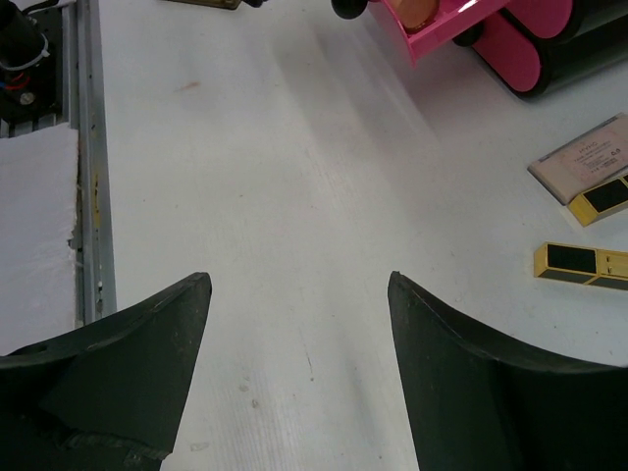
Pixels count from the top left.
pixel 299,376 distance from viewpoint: 12 inches
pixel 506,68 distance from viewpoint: 15 inches
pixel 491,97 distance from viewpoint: 15 inches
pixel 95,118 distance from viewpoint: 18 inches
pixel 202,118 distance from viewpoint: 17 inches
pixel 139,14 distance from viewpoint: 20 inches
